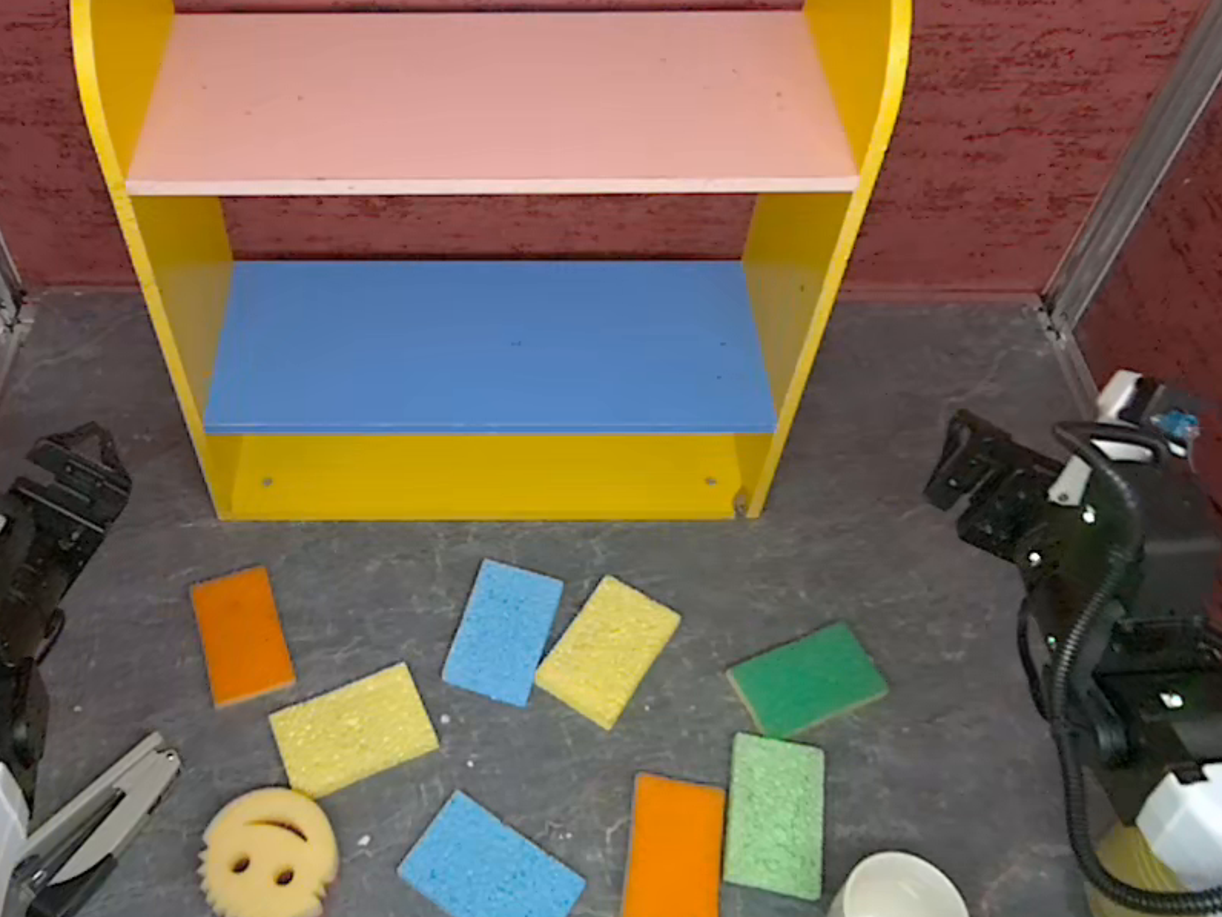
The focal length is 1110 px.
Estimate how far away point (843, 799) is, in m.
0.88
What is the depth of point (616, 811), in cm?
87.7
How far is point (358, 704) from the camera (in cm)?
91.7
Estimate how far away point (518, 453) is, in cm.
109.4
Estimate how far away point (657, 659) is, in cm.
95.4
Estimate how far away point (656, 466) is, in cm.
107.8
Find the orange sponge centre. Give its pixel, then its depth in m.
(674, 844), 0.850 m
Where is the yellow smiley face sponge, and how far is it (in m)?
(275, 840), 0.827 m
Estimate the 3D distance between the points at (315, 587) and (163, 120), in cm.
43.4
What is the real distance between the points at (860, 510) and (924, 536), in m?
0.06
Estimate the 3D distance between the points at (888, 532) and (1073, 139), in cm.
44.5
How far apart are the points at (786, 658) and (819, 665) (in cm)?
2.7
